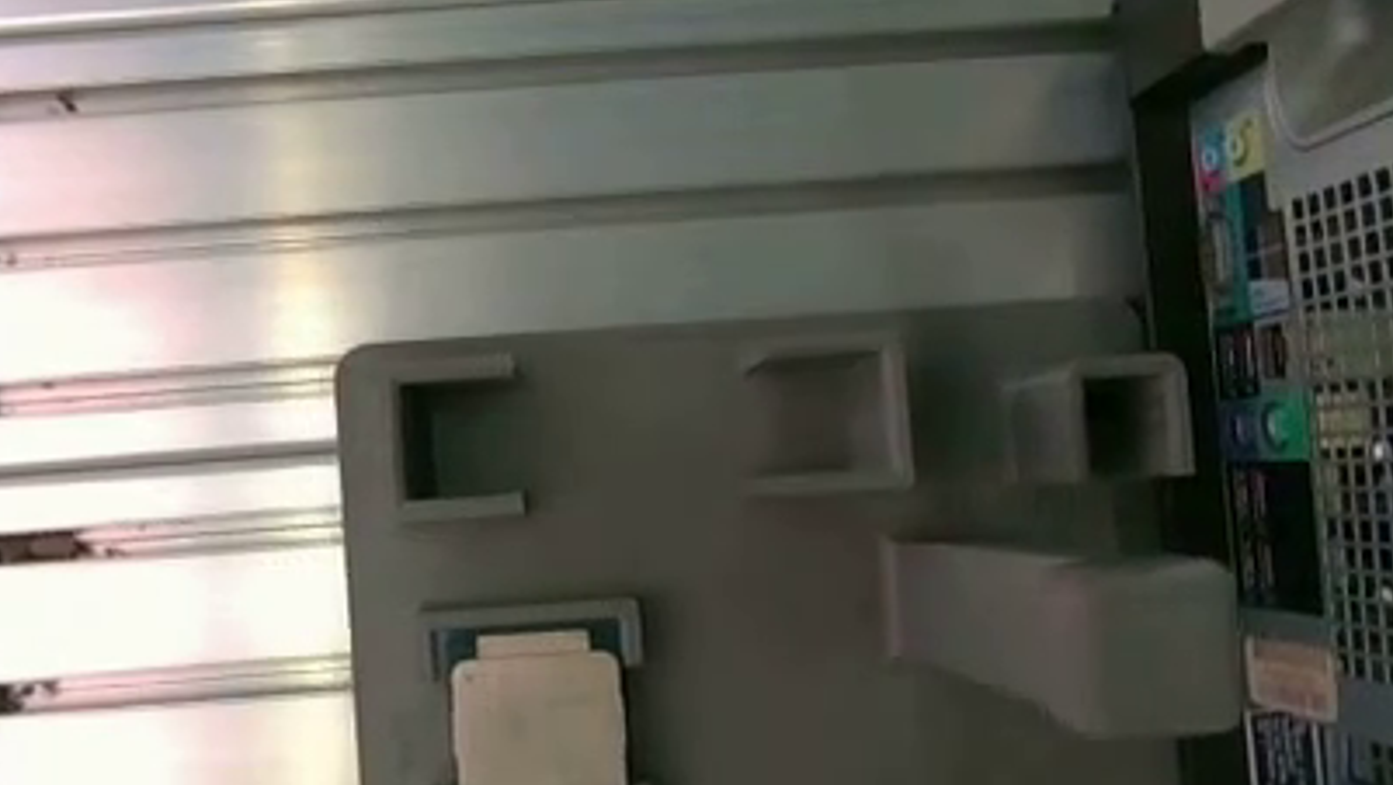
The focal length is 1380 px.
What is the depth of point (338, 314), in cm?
37.0
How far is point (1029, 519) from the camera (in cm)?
36.7
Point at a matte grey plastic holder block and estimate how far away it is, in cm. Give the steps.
Position in the image: (1120, 647)
Edge pixels: (1057, 721), (1067, 558)
Span in the image = √((1067 − 1057)² + (721 − 558)²) = 163 px
Physical span ≈ 2.8 cm
Depth = focal length × physical span ÷ span in the image = 1380 × 2.8 ÷ 163 = 23.7 cm
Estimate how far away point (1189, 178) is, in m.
0.358
